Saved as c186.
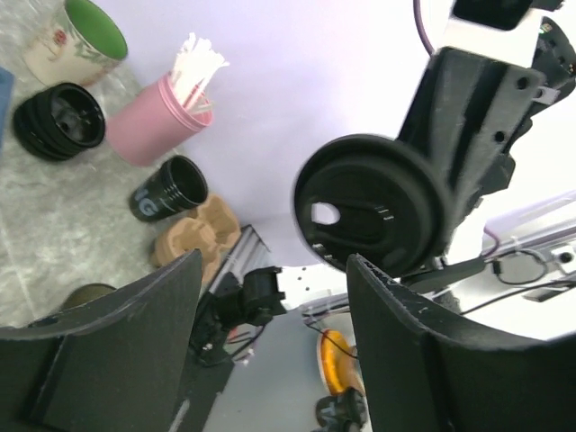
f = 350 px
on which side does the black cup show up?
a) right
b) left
b
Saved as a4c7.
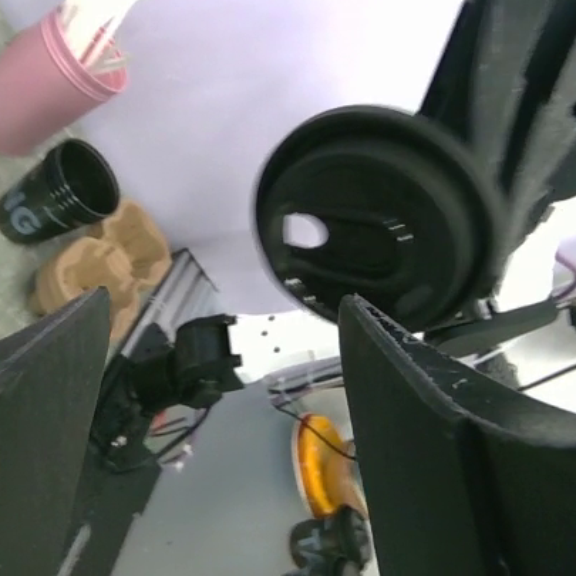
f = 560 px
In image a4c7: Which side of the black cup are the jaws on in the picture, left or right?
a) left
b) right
b
